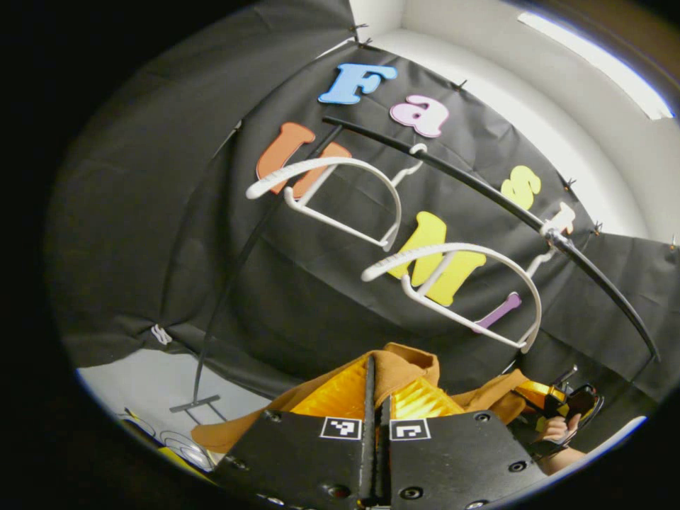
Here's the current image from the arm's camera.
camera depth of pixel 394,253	70.7 centimeters
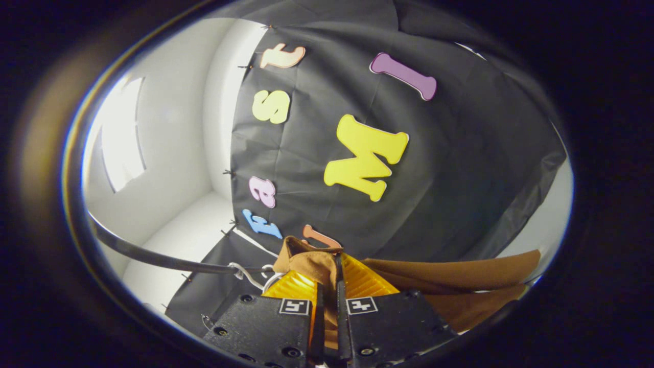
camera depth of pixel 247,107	83.3 centimeters
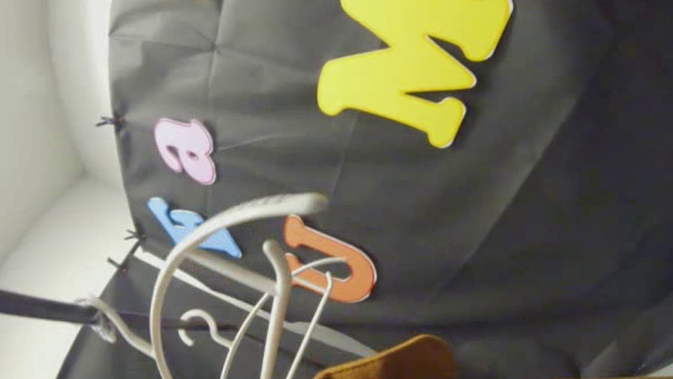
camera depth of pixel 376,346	105.5 centimeters
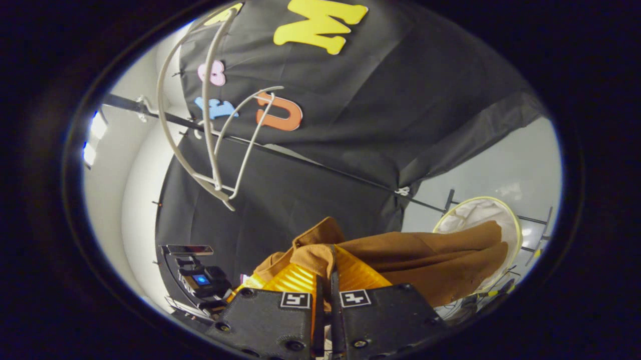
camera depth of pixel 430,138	74.2 centimeters
